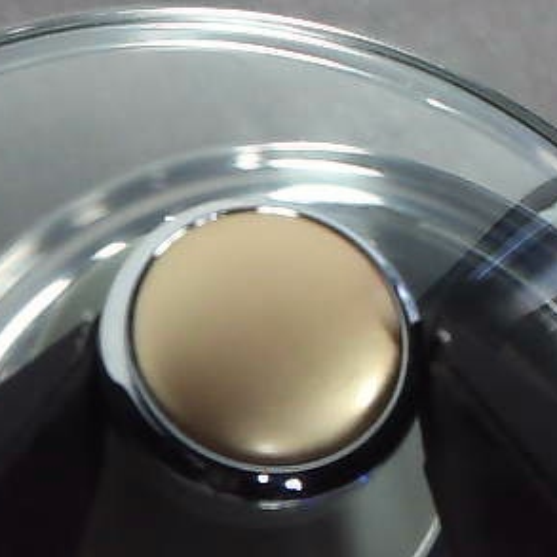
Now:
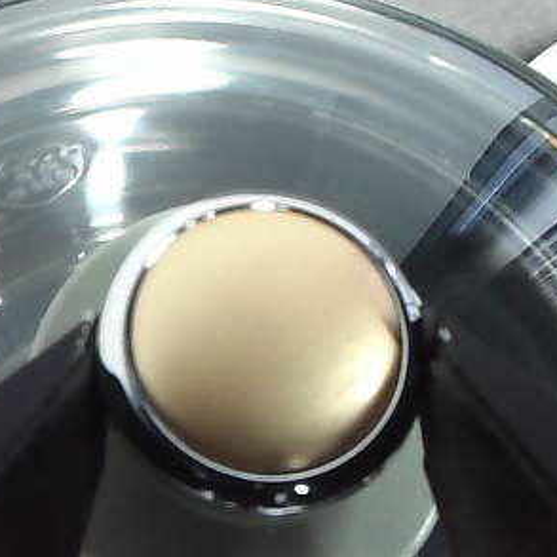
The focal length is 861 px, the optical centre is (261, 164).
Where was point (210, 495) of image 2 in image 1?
moved
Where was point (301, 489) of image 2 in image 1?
moved
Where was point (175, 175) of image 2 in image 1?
hidden
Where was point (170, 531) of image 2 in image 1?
moved
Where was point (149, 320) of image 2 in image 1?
moved
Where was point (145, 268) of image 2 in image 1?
moved
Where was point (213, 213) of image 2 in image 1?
moved
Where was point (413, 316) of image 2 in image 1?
on the gripper
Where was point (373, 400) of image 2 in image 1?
moved
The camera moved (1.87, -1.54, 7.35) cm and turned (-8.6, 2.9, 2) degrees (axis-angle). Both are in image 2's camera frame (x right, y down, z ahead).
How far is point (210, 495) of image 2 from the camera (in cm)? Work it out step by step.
Match in image 1: it moved, so can't triangulate
Depth ≈ 10.4 cm
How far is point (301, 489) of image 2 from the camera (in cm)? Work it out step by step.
Match in image 1: it moved, so can't triangulate
Depth ≈ 10.2 cm
